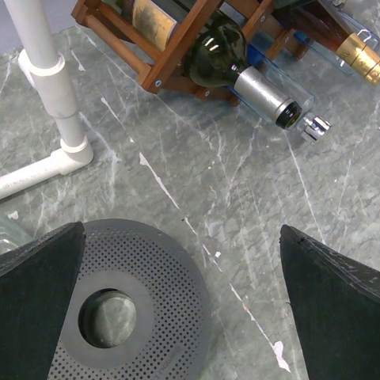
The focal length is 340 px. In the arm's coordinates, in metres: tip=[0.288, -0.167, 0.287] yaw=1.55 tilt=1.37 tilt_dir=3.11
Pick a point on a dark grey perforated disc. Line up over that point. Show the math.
Dark grey perforated disc: pixel (176, 293)
Where the gripper would land: (172, 309)
Gap right in the image: about 0.005 m
Gap up in the image: about 0.015 m
Image right, in the arm's axes = (cos(yaw), sin(yaw)) = (cos(1.55), sin(1.55)) = (0.021, 1.000)
Image up, in the arm's axes = (-sin(yaw), cos(yaw)) = (-1.000, 0.021)
Move = gap right * image right + gap up * image up = 0.005 * (0.021, 1.000) + 0.015 * (-1.000, 0.021) = (-0.015, 0.005) m
New position = tip + move = (0.288, -0.167) + (-0.015, 0.005) = (0.273, -0.162) m
Length of the move = sqrt((-0.015)^2 + 0.005^2) = 0.016 m
Lined up to begin with (within 0.02 m)? 0.016 < 0.02, so yes
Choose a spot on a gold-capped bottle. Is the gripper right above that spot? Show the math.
Gold-capped bottle: pixel (362, 57)
Where the gripper would land: (172, 309)
Gap right in the image: about 0.210 m
Gap up in the image: about 0.274 m
Image right, in the arm's axes = (cos(yaw), sin(yaw)) = (cos(1.55), sin(1.55)) = (0.021, 1.000)
Image up, in the arm's axes = (-sin(yaw), cos(yaw)) = (-1.000, 0.021)
Move = gap right * image right + gap up * image up = 0.210 * (0.021, 1.000) + 0.274 * (-1.000, 0.021) = (-0.270, 0.216) m
New position = tip + move = (0.288, -0.167) + (-0.270, 0.216) = (0.018, 0.049) m
Length of the move = sqrt((-0.270)^2 + 0.216^2) = 0.346 m
Lined up (within 0.02 m)? 0.346 >= 0.02, so no
